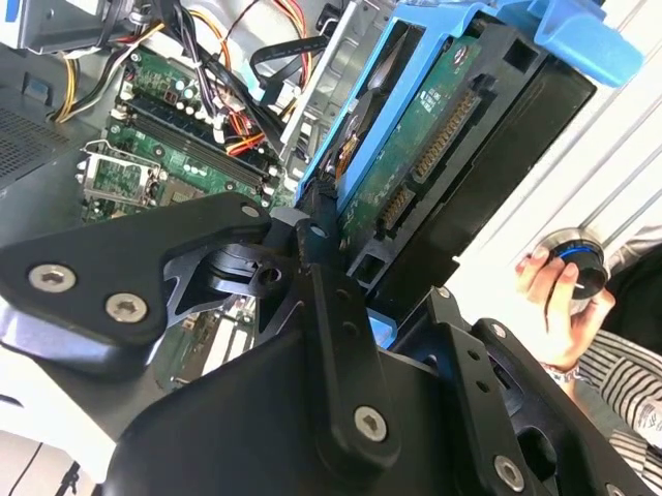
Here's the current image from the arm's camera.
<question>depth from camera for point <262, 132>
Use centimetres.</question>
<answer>32.9 cm</answer>
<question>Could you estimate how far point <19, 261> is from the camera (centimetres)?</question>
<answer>6.3 cm</answer>
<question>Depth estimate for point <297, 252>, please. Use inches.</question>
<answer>4.5 in</answer>
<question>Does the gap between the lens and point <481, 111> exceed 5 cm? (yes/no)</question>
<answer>yes</answer>
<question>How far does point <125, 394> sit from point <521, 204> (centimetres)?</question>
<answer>44.8 cm</answer>
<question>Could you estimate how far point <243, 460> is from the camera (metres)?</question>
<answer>0.056 m</answer>
